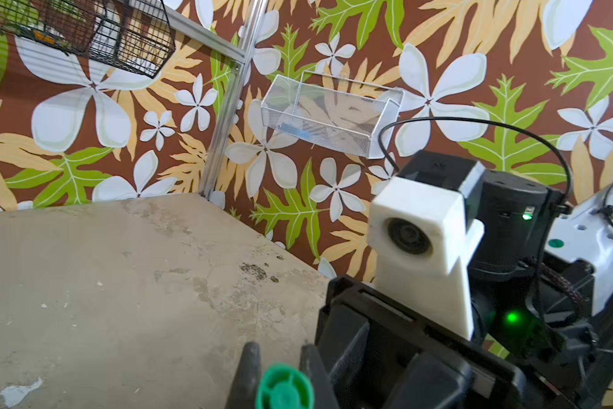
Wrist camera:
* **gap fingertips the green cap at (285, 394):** 3.1 cm
